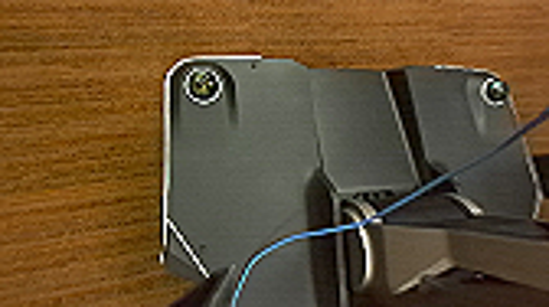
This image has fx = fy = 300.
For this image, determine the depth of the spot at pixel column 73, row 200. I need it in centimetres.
Its depth is about 62 centimetres.
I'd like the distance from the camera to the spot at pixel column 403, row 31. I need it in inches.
About 34 inches.
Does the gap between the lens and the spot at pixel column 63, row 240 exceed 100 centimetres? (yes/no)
No.
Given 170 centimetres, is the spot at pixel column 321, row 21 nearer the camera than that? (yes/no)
Yes.
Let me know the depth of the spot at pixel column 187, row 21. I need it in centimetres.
74 centimetres.
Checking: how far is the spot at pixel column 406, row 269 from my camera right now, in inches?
Estimated at 13 inches.
